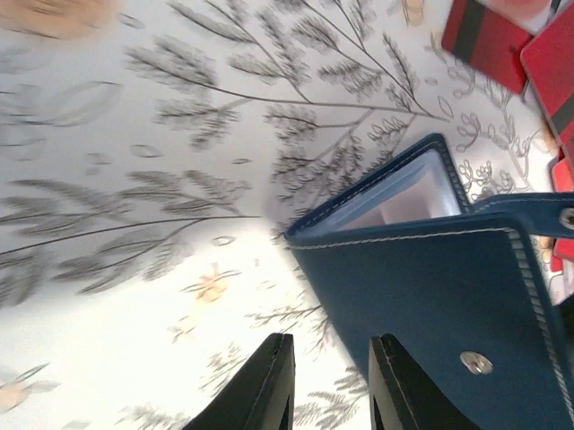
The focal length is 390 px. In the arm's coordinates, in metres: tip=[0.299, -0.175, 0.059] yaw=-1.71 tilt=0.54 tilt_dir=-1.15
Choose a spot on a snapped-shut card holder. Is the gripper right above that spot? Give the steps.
Snapped-shut card holder: at (418, 262)
Where the gripper would land: (268, 289)
Offset right in the picture ≈ 0.027 m
Offset up in the picture ≈ 0.019 m
Picture right, in the arm's axes = (cos(yaw), sin(yaw)) = (cos(-1.71), sin(-1.71)) = (-0.139, -0.990)
Picture up, in the arm's axes = (-sin(yaw), cos(yaw)) = (0.990, -0.139)
Move = offset right · picture right + offset up · picture up = 0.027 · (-0.139, -0.990) + 0.019 · (0.990, -0.139) = (0.015, -0.029) m
New position = tip + move = (0.299, -0.175) + (0.015, -0.029) = (0.314, -0.204) m
Length of the move = √(0.015² + (-0.029)²) = 0.033 m
Lined up (within 0.02 m)? 0.033 ≥ 0.02, so no
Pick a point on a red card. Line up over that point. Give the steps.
Red card: at (484, 39)
Where the gripper would land: (268, 289)
Offset right in the picture ≈ 0.101 m
Offset up in the picture ≈ 0.097 m
Picture right, in the arm's axes = (cos(yaw), sin(yaw)) = (cos(-1.71), sin(-1.71)) = (-0.139, -0.990)
Picture up, in the arm's axes = (-sin(yaw), cos(yaw)) = (0.990, -0.139)
Move = offset right · picture right + offset up · picture up = 0.101 · (-0.139, -0.990) + 0.097 · (0.990, -0.139) = (0.082, -0.113) m
New position = tip + move = (0.299, -0.175) + (0.082, -0.113) = (0.381, -0.288) m
Length of the move = √(0.082² + (-0.113)²) = 0.140 m
Lined up before moving (within 0.02 m)? 0.140 ≥ 0.02, so no
